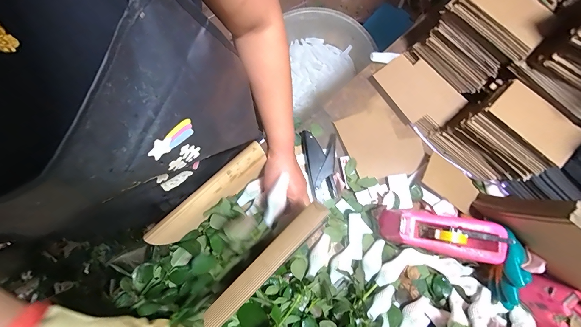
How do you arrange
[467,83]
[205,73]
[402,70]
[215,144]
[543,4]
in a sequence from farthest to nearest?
[402,70]
[467,83]
[543,4]
[215,144]
[205,73]

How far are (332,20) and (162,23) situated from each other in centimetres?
118.4

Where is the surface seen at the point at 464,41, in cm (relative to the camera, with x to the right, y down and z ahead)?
(32.5, -22.8, 49.1)

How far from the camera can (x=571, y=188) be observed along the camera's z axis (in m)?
0.428

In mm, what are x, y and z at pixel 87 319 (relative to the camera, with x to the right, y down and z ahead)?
(-269, 206, 348)

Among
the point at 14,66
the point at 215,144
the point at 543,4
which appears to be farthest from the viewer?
the point at 543,4

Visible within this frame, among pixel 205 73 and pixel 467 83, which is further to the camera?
pixel 467 83

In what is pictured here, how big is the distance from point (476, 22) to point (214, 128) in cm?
47.8

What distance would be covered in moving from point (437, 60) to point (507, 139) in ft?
0.712

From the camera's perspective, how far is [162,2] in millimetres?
190

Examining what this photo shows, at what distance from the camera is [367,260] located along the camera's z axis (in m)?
0.503

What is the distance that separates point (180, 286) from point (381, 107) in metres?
0.548

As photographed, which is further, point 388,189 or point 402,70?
point 402,70

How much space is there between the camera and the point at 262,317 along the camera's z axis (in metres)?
0.471

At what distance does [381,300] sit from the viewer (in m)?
0.486

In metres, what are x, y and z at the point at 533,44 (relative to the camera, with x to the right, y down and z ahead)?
(0.381, -0.187, 0.412)

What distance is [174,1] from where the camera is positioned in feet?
0.638

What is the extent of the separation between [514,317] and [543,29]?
1.666 ft

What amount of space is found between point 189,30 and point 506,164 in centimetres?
55.7

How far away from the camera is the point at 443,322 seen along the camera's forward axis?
1.569 ft

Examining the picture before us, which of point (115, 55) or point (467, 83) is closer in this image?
point (115, 55)

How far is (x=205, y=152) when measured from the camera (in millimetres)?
319

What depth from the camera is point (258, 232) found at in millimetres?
444
